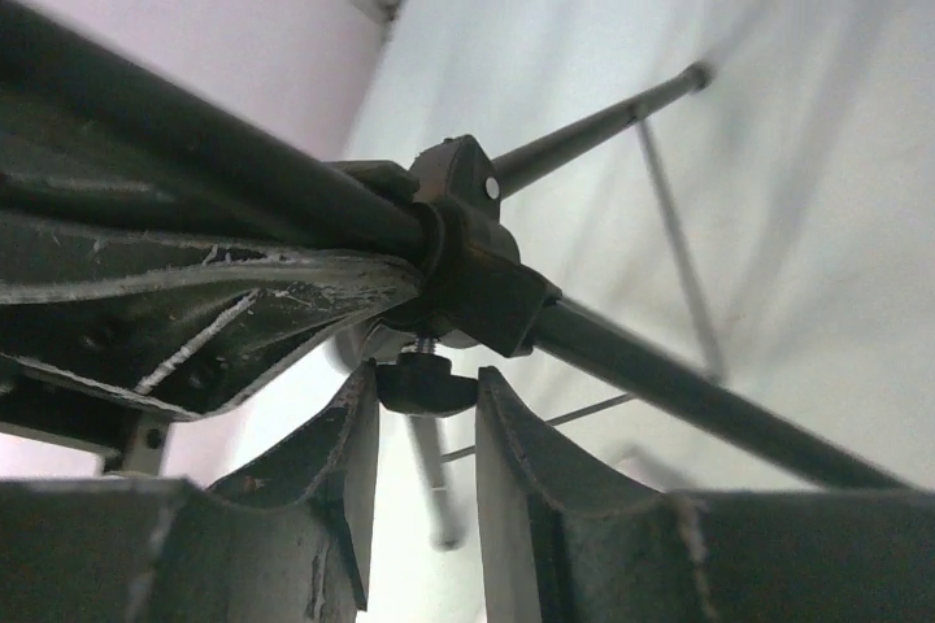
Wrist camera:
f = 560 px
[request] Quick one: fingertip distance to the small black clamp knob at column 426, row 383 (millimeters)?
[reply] ~11mm
